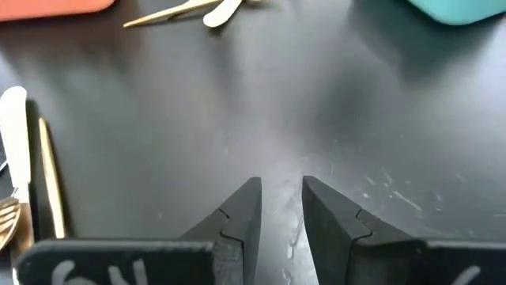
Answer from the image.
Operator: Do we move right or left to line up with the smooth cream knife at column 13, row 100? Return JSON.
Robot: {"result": "left"}
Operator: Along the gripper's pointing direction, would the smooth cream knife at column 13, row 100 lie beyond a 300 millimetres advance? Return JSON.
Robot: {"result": false}
